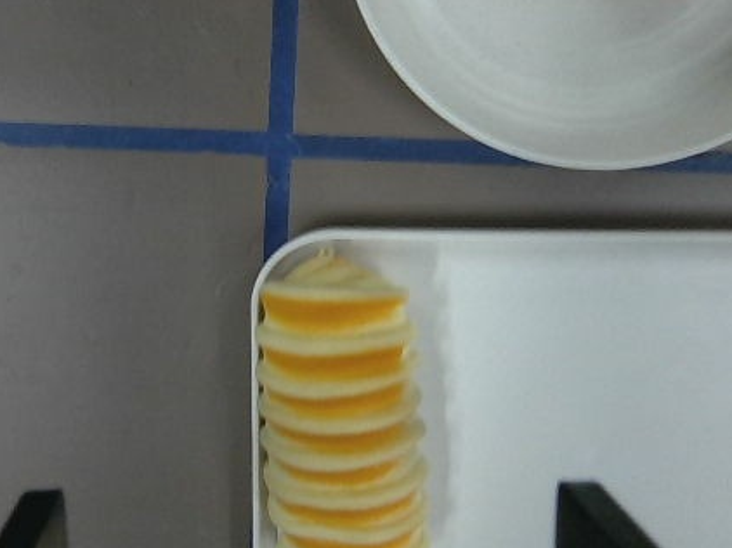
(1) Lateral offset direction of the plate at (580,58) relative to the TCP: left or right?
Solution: From what I can see, right.
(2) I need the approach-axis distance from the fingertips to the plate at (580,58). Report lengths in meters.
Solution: The plate at (580,58): 0.162m.
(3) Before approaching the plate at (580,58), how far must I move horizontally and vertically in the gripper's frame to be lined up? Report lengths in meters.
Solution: Shift 0.116m to the right and 0.101m up.
